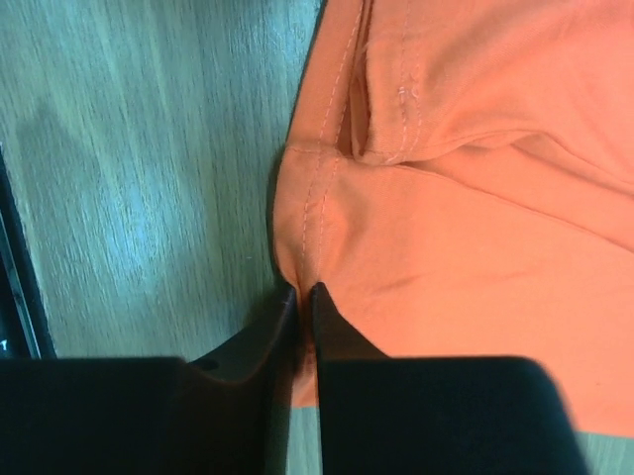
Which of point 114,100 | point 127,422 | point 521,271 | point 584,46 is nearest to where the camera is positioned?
point 127,422

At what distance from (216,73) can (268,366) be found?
0.098m

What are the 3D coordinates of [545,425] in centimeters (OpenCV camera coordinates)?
(1.8, 1.5, 3.0)

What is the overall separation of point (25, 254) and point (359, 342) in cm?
11.9

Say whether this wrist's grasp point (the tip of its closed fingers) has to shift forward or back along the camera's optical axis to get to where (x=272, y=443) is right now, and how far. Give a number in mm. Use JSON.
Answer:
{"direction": "back", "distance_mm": 71}

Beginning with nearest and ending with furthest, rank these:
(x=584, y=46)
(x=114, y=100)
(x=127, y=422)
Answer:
(x=127, y=422) → (x=114, y=100) → (x=584, y=46)

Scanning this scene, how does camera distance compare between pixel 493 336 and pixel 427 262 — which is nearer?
pixel 427 262

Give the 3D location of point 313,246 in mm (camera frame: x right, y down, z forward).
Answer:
(-2, 3, 145)

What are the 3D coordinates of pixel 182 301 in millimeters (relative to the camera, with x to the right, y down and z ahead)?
(-52, 24, 149)

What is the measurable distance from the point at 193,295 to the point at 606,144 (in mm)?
178

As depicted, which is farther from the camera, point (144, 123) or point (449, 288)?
point (449, 288)

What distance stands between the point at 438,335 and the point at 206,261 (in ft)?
0.354

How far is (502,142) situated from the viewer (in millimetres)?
147

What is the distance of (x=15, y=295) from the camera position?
0.134 meters

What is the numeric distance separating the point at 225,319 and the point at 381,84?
105 millimetres

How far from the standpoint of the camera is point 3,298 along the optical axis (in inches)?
5.27

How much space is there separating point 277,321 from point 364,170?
66mm

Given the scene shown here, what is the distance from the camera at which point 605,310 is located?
0.196 m

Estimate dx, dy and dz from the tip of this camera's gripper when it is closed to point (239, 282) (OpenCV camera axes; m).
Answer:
(-0.025, -0.003, 0.002)

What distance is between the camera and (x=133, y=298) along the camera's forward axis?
14.4 cm

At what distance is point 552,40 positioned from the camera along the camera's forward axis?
141 millimetres

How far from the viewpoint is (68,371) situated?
0.110 ft

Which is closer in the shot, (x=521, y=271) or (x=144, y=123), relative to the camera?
(x=144, y=123)

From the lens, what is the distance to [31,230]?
0.424 ft

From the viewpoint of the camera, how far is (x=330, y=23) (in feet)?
0.418

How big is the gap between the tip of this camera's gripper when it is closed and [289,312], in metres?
0.031

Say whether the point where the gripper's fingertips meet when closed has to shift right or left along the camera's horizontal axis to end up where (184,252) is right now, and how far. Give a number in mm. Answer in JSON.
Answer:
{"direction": "left", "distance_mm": 44}
